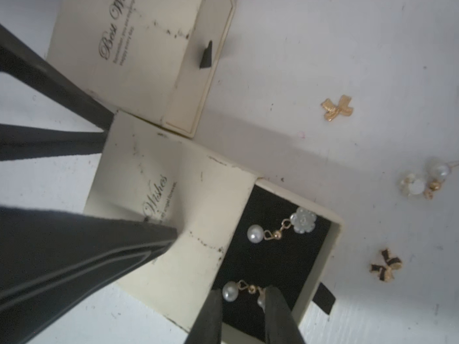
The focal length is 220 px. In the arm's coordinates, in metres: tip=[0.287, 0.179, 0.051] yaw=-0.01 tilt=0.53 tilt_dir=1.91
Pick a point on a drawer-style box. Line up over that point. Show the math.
Drawer-style box: pixel (171, 180)
Going straight down, the gripper lands at: (242, 265)
Offset right in the image ~ -0.030 m
Offset up in the image ~ 0.047 m
Image right, in the arm's axes = (cos(yaw), sin(yaw)) = (cos(-0.01), sin(-0.01)) = (1.000, -0.010)
Image up, in the arm's axes = (-sin(yaw), cos(yaw)) = (0.010, 1.000)
Move = offset right * image right + offset up * image up = -0.030 * (1.000, -0.010) + 0.047 * (0.010, 1.000) = (-0.030, 0.047) m
New position = tip + move = (0.287, 0.179) + (-0.030, 0.047) = (0.257, 0.226) m
Length of the move = sqrt((-0.030)**2 + 0.047**2) = 0.056 m
Lined up to begin with (within 0.02 m)? 0.056 >= 0.02, so no
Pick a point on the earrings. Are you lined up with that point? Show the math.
Earrings: pixel (254, 233)
Going straight down, the gripper lands at: (242, 265)
Offset right in the image ~ 0.007 m
Offset up in the image ~ 0.019 m
Image right, in the arm's axes = (cos(yaw), sin(yaw)) = (cos(-0.01), sin(-0.01)) = (1.000, -0.010)
Image up, in the arm's axes = (-sin(yaw), cos(yaw)) = (0.010, 1.000)
Move = offset right * image right + offset up * image up = 0.007 * (1.000, -0.010) + 0.019 * (0.010, 1.000) = (0.007, 0.019) m
New position = tip + move = (0.287, 0.179) + (0.007, 0.019) = (0.294, 0.198) m
Length of the move = sqrt(0.007**2 + 0.019**2) = 0.02025 m
Lined up (within 0.02 m)? 0.02025 >= 0.02, so no
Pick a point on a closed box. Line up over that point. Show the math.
Closed box: pixel (137, 38)
Going straight down, the gripper lands at: (242, 265)
Offset right in the image ~ -0.050 m
Offset up in the image ~ 0.114 m
Image right, in the arm's axes = (cos(yaw), sin(yaw)) = (cos(-0.01), sin(-0.01)) = (1.000, -0.010)
Image up, in the arm's axes = (-sin(yaw), cos(yaw)) = (0.010, 1.000)
Move = offset right * image right + offset up * image up = -0.050 * (1.000, -0.010) + 0.114 * (0.010, 1.000) = (-0.049, 0.115) m
New position = tip + move = (0.287, 0.179) + (-0.049, 0.115) = (0.238, 0.294) m
Length of the move = sqrt((-0.049)**2 + 0.115**2) = 0.125 m
Lined up to begin with (within 0.02 m)? 0.125 >= 0.02, so no
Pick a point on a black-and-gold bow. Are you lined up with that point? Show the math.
Black-and-gold bow: pixel (389, 267)
Going straight down, the gripper lands at: (242, 265)
Offset right in the image ~ 0.080 m
Offset up in the image ~ 0.005 m
Image right, in the arm's axes = (cos(yaw), sin(yaw)) = (cos(-0.01), sin(-0.01)) = (1.000, -0.010)
Image up, in the arm's axes = (-sin(yaw), cos(yaw)) = (0.010, 1.000)
Move = offset right * image right + offset up * image up = 0.080 * (1.000, -0.010) + 0.005 * (0.010, 1.000) = (0.080, 0.004) m
New position = tip + move = (0.287, 0.179) + (0.080, 0.004) = (0.367, 0.183) m
Length of the move = sqrt(0.080**2 + 0.004**2) = 0.080 m
Lined up (within 0.02 m)? 0.080 >= 0.02, so no
